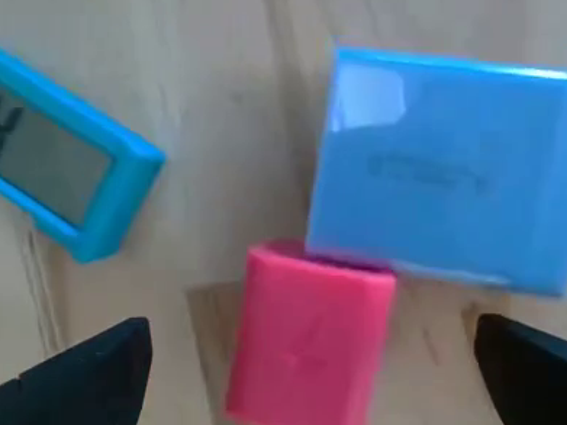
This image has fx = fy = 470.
To put a marker next to the red block located at (313, 329) on the side farthest from the blue block located at (464, 142), should it go on the left or right of the red block located at (313, 329) in the photo? -> left
From the camera's angle, does the blue block located at (464, 142) head right if it's pushed at the red block located at (313, 329)? -> no
